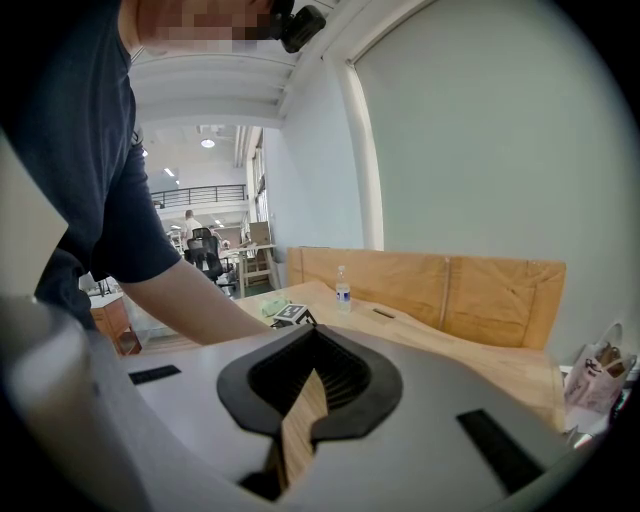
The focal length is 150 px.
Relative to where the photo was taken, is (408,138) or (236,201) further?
(236,201)

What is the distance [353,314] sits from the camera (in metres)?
0.669

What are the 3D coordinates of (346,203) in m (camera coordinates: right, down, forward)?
(0.174, -0.318, 0.922)

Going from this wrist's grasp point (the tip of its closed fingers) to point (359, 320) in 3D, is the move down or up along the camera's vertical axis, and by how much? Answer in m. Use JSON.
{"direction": "down", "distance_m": 0.235}

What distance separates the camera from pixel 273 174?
7.629 ft

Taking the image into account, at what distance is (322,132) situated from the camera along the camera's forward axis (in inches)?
39.61

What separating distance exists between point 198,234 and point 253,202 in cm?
385.0

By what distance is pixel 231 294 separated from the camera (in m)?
2.476

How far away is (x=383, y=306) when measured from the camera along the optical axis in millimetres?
696

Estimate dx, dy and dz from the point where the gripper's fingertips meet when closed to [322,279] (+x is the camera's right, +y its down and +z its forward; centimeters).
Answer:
(3.5, 15.6, 110.6)

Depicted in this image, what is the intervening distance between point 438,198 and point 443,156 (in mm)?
207

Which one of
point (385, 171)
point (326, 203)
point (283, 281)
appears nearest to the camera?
point (385, 171)

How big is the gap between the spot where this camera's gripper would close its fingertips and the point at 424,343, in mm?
529

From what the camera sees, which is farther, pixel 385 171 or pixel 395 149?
pixel 385 171

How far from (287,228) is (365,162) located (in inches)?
53.65

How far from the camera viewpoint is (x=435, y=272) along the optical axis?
1.618 ft

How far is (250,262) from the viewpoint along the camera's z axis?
2.419 meters

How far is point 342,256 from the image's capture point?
3.179 feet

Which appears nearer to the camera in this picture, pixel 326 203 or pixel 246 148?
pixel 326 203

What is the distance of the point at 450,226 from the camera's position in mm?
570

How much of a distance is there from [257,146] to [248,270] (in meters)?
5.066

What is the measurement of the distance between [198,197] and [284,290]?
6.624m

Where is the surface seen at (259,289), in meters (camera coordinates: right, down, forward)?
(-1.036, 0.624, 2.499)

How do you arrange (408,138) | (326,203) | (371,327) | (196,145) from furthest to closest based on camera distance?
1. (196,145)
2. (326,203)
3. (408,138)
4. (371,327)

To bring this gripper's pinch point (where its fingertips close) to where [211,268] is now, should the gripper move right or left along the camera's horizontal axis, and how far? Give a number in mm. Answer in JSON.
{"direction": "left", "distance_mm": 1745}

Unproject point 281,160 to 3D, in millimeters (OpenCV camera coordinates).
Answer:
(-532, -1323, 1917)

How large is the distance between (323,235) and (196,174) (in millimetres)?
6817
